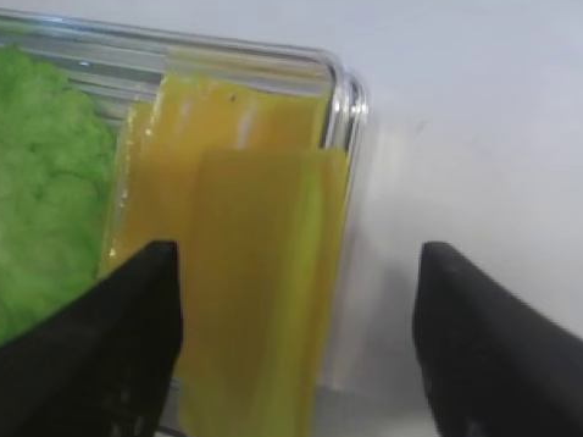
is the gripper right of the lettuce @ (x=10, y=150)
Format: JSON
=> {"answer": true}
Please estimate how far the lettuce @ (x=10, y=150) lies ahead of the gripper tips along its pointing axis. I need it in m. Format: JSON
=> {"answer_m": 0.109}
